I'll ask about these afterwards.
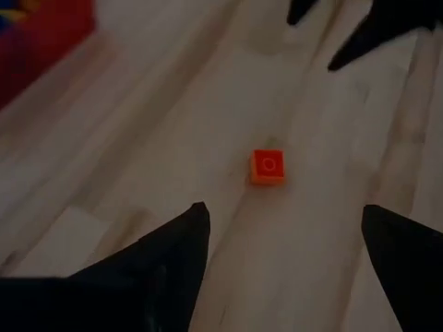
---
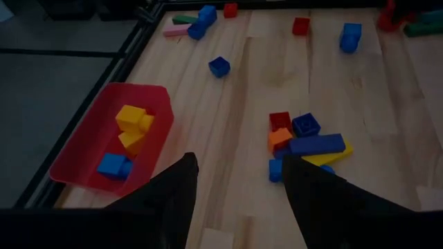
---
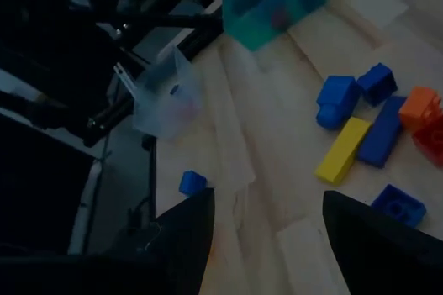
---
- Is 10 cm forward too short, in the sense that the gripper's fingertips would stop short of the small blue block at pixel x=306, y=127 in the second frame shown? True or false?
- true
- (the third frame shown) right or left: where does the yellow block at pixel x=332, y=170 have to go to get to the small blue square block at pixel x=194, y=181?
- left
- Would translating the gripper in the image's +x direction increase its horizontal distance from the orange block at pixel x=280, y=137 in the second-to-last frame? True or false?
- false
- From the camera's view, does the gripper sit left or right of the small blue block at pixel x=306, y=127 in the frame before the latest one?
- left
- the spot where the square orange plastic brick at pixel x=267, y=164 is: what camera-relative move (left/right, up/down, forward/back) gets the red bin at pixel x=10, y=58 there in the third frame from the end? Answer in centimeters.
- 22.7 cm right, then 9.3 cm down, then 5.0 cm forward
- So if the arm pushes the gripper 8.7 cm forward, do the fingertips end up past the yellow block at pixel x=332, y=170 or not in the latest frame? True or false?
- false
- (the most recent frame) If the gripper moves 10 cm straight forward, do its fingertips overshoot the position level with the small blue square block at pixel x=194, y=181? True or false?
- false
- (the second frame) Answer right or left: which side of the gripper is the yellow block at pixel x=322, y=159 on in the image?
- right
